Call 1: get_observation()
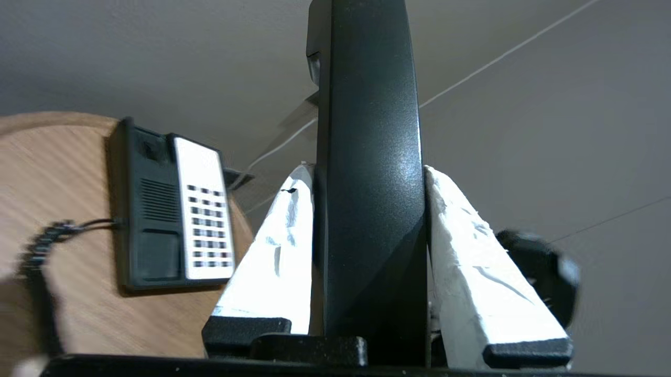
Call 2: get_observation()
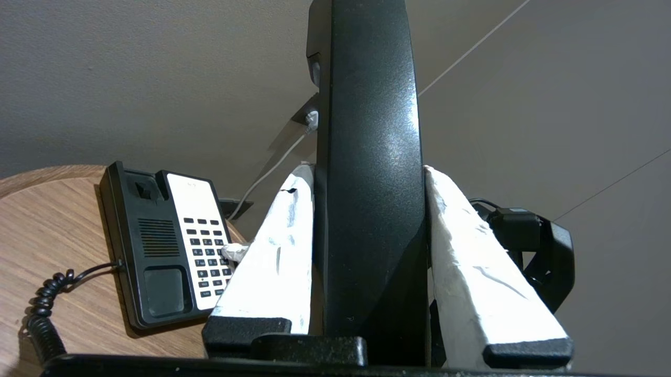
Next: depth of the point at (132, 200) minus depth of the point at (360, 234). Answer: Something like 0.322 meters.
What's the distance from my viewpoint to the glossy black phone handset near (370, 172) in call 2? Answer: It's 0.106 meters away.
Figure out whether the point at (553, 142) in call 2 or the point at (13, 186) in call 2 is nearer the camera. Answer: The nearer one is the point at (13, 186) in call 2.
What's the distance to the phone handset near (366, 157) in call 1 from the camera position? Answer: It's about 0.101 meters away.
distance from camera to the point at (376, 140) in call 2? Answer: Somewhere near 0.110 meters.
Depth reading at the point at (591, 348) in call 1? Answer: 0.679 meters.
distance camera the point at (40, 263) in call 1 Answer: 0.315 meters, roughly.
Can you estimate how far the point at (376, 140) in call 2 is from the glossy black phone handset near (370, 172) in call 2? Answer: About 0.011 meters, straight-line.
